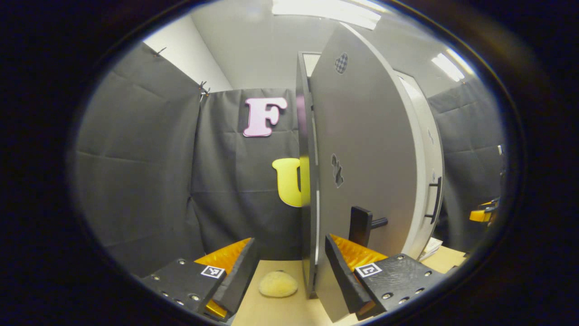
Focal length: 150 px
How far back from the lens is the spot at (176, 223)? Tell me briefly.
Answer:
It's about 52.1 cm away.
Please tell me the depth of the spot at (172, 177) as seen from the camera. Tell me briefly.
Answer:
Looks like 58.0 cm.
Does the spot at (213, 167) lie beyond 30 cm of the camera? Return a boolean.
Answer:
true
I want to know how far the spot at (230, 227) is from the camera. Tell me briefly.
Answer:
It's about 74.0 cm away.
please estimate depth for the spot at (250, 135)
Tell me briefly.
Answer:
Roughly 86.5 cm from the viewpoint.
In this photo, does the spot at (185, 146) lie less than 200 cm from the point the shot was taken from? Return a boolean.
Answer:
true
